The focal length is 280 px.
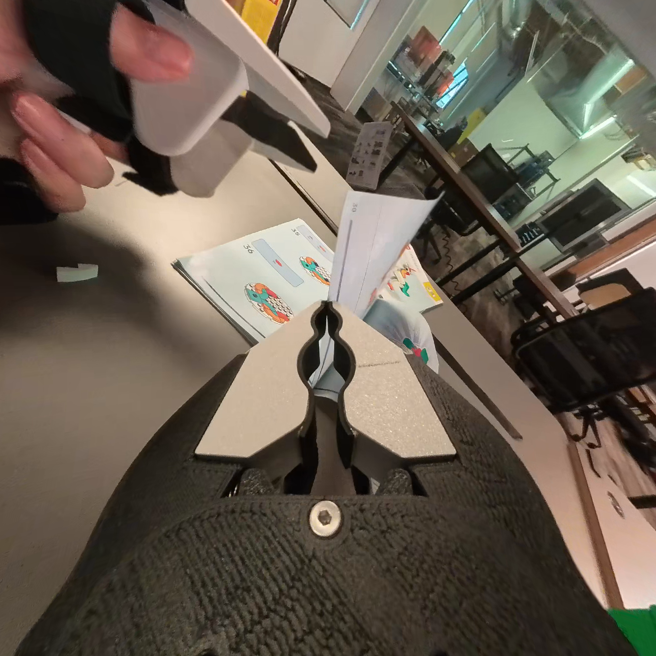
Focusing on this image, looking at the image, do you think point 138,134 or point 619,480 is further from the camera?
point 619,480

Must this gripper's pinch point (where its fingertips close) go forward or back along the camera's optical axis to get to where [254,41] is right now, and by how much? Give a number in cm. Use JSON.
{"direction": "back", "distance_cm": 4.9}

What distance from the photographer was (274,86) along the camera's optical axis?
4.40 inches

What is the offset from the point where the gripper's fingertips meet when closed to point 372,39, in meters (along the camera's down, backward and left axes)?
(-4.159, -3.822, -0.644)

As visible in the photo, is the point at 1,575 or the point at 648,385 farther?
the point at 648,385

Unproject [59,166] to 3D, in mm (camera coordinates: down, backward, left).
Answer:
(-71, -121, 118)

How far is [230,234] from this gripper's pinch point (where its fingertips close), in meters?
0.130

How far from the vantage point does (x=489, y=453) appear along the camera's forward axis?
0.213 ft

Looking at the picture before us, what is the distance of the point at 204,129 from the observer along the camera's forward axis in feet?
0.370

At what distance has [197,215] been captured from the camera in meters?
0.221

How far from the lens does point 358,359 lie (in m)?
0.095

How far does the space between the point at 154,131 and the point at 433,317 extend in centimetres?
37.0

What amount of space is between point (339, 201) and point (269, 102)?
318mm

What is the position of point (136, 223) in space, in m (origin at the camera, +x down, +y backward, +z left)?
(-0.070, -0.184, 0.128)

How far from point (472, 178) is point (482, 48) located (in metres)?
4.266

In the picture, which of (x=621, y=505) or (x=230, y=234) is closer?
(x=230, y=234)

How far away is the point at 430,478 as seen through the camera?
2.37 inches

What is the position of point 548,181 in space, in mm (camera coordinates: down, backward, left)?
(-2524, -4745, -3797)

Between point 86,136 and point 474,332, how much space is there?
505mm

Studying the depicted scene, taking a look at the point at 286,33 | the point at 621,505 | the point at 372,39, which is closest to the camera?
the point at 621,505

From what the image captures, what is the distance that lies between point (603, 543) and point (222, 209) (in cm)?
55.6

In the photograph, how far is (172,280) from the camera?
17.6cm

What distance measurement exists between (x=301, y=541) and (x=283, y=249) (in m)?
0.245

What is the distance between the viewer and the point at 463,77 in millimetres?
4998

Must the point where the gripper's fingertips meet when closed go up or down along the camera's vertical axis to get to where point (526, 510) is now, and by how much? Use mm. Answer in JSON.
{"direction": "down", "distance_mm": 50}

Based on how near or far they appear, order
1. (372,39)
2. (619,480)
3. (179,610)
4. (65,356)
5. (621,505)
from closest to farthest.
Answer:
(179,610) < (65,356) < (621,505) < (619,480) < (372,39)

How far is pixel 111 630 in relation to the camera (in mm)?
39
